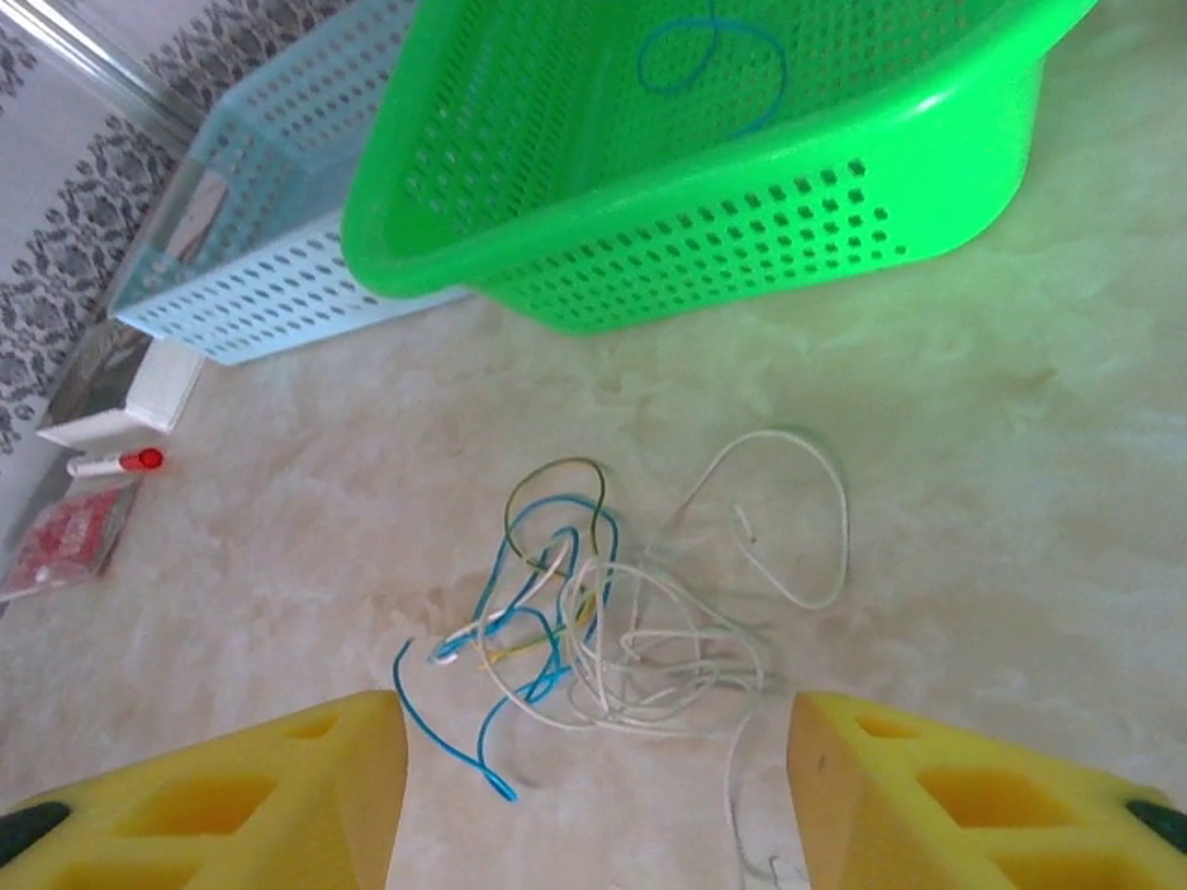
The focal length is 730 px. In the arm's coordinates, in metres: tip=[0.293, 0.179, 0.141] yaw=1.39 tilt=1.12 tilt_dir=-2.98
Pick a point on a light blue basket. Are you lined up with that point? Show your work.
Light blue basket: pixel (236, 273)
Spot straight below the gripper: (886, 816)
Offset right in the image ≈ -0.265 m
Offset up in the image ≈ 0.277 m
Image right, in the arm's axes = (cos(yaw), sin(yaw)) = (cos(1.39), sin(1.39)) = (0.180, 0.984)
Image up, in the arm's axes = (-sin(yaw), cos(yaw)) = (-0.984, 0.180)
Move = offset right · image right + offset up · image up = -0.265 · (0.180, 0.984) + 0.277 · (-0.984, 0.180) = (-0.320, -0.211) m
Goal = tip + move = (0.293, 0.179) + (-0.320, -0.211) = (-0.027, -0.032) m
Length of the move = √((-0.320)² + (-0.211)²) = 0.383 m
Lined up (within 0.02 m)? 0.383 ≥ 0.02, so no
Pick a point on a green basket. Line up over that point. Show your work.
Green basket: pixel (596, 199)
Spot straight below the gripper: (886, 816)
Offset right in the image ≈ -0.019 m
Offset up in the image ≈ 0.147 m
Image right, in the arm's axes = (cos(yaw), sin(yaw)) = (cos(1.39), sin(1.39)) = (0.180, 0.984)
Image up, in the arm's axes = (-sin(yaw), cos(yaw)) = (-0.984, 0.180)
Move = offset right · image right + offset up · image up = -0.019 · (0.180, 0.984) + 0.147 · (-0.984, 0.180) = (-0.148, 0.008) m
Goal = tip + move = (0.293, 0.179) + (-0.148, 0.008) = (0.145, 0.187) m
Length of the move = √((-0.148)² + 0.008²) = 0.148 m
Lined up already (within 0.02 m)? 0.148 ≥ 0.02, so no
